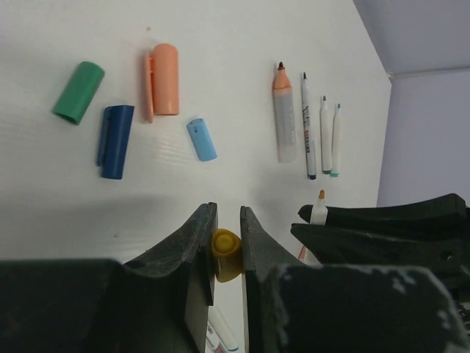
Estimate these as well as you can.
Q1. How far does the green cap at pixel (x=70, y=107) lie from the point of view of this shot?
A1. Estimated at 13 cm.

